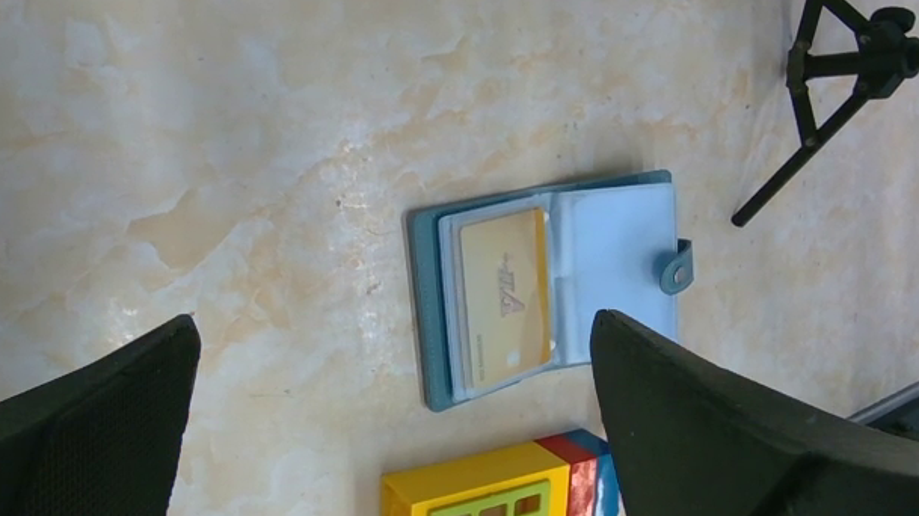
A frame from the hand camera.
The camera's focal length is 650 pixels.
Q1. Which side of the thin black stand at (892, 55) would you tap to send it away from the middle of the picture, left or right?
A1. left

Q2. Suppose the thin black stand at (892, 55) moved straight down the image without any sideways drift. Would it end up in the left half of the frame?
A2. no

